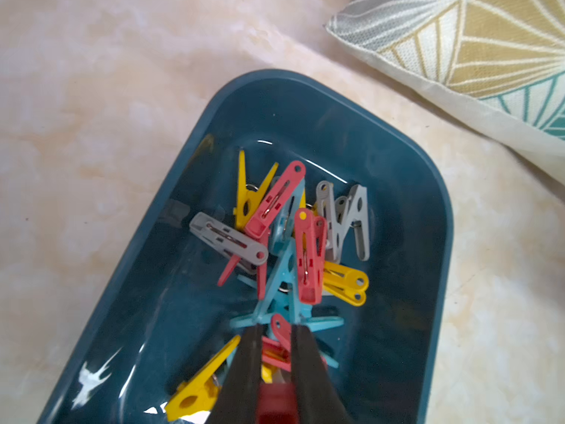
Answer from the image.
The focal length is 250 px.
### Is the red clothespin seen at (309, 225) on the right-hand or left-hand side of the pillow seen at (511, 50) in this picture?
left

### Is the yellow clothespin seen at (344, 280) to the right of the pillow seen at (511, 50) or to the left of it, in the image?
left

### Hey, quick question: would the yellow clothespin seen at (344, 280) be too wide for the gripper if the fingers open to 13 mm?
Yes.

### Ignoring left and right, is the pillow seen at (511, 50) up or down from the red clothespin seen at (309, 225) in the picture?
up

